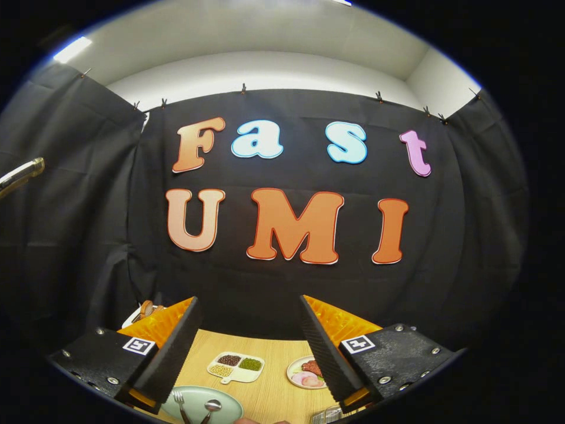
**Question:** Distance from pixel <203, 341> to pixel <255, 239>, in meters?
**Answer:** 0.527

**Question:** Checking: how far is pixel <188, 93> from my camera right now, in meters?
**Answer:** 0.913

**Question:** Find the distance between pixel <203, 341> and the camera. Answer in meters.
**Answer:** 0.535

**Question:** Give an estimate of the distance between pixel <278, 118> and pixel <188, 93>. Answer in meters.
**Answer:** 0.691

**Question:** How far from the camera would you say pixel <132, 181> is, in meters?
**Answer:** 0.798

